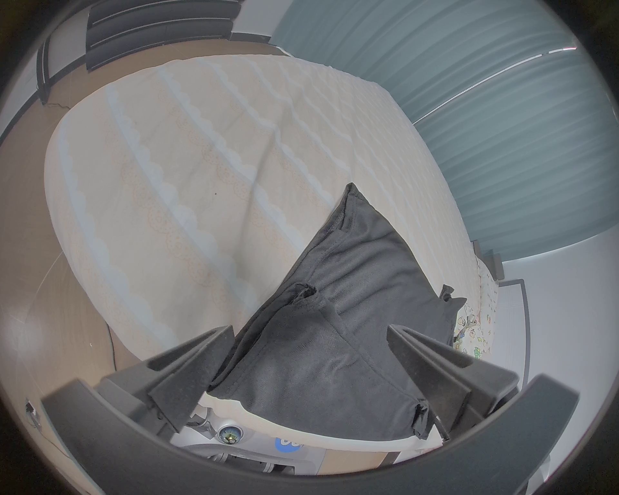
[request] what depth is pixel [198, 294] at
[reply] 0.118 m
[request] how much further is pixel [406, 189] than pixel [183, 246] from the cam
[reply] 0.272 m
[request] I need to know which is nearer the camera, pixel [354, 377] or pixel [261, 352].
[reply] pixel [261, 352]
